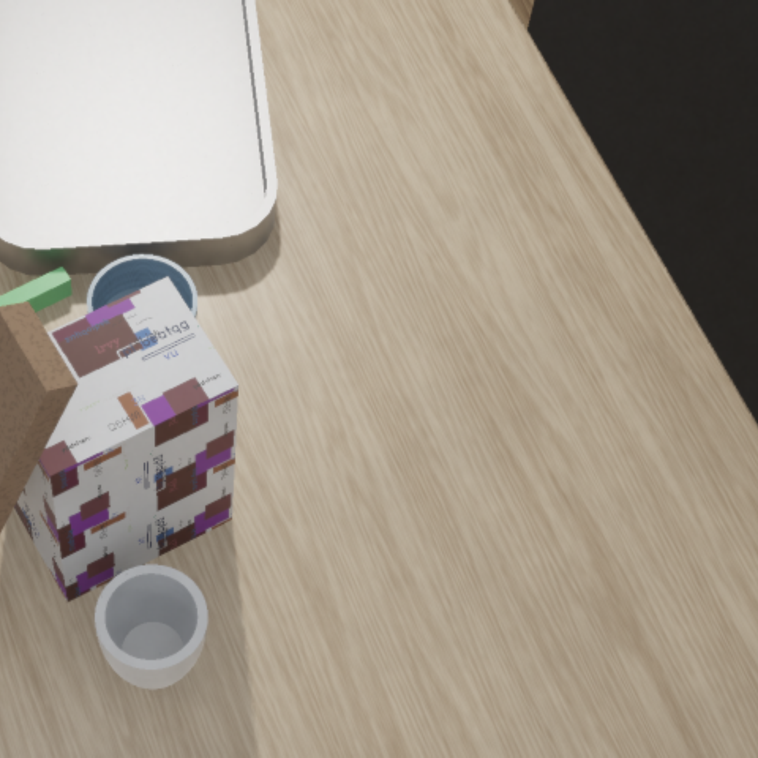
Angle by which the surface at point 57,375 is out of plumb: 65°
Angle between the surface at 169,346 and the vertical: 90°
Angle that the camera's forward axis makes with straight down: 30°
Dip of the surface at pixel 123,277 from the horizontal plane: 87°
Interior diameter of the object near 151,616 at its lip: 40 millimetres
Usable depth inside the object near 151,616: 40 millimetres
